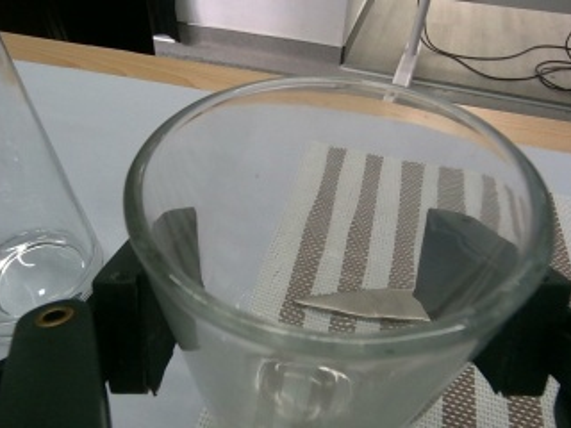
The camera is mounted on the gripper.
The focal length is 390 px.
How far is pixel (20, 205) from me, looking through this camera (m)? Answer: 0.117 m.
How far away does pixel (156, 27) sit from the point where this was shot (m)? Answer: 1.709 m.
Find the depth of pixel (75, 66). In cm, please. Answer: 33.9 cm.
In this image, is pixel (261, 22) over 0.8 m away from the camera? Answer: Yes.
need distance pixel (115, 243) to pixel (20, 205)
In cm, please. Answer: 7.3 cm.
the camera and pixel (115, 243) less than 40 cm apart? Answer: Yes.
